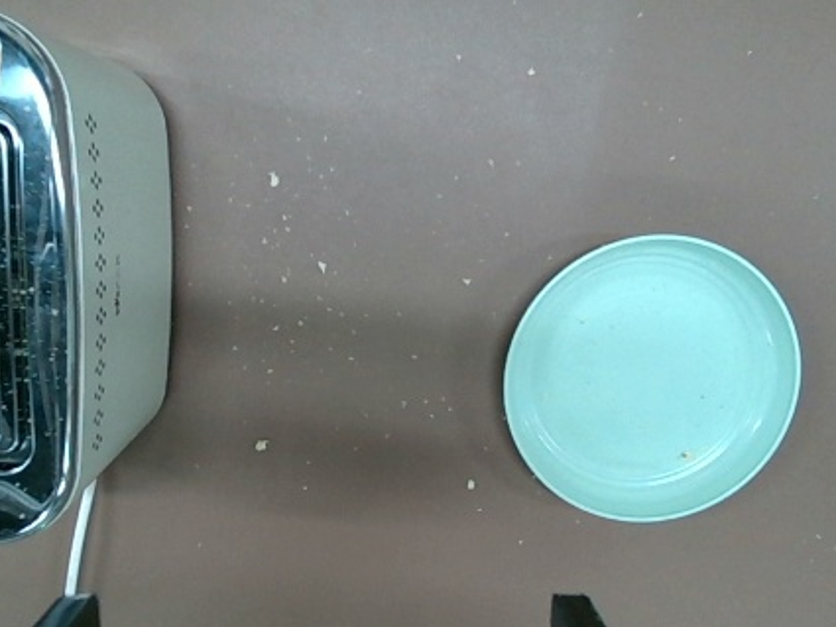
> Gust hitting the toaster on its centre-facing side: would it move right or left in the photo?
Left.
> Which way should the gripper move sideways to back away from the toaster, right or left, from the camera's view?
Right.
